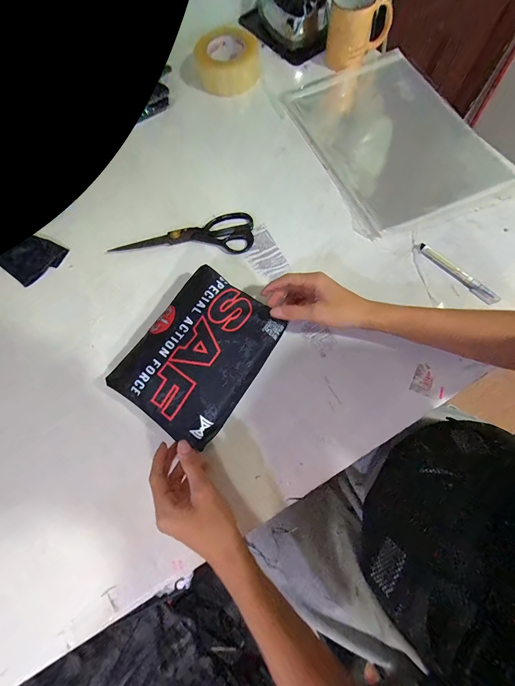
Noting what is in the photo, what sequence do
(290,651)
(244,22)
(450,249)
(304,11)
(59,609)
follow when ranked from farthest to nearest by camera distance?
(244,22) → (304,11) → (450,249) → (59,609) → (290,651)

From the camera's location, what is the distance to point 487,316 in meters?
0.351

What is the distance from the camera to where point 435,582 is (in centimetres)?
33.8

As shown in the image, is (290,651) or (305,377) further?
(305,377)

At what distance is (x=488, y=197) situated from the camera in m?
0.477

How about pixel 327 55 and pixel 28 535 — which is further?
pixel 327 55

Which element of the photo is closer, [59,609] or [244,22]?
[59,609]

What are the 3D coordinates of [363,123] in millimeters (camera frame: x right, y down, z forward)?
(267, -554, 737)

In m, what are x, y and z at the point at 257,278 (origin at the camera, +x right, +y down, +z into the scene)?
(0.000, -0.105, 0.472)

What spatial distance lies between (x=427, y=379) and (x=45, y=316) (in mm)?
590

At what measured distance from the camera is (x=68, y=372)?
1.449 ft

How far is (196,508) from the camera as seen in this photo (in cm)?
30.5

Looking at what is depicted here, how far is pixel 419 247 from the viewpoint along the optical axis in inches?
18.29

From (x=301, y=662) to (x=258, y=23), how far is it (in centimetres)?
104.9

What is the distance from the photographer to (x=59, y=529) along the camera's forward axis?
1.231 feet

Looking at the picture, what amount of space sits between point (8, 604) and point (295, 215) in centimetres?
67.3

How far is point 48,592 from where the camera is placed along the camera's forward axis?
360 mm

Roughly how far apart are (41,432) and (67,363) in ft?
0.332

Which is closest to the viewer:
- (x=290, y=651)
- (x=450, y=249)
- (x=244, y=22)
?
(x=290, y=651)

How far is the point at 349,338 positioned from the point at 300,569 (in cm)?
32.3

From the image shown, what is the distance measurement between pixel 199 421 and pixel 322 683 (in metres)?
0.263

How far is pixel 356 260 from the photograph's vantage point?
47.5cm

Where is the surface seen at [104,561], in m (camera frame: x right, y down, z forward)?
(-0.190, 0.273, 0.364)
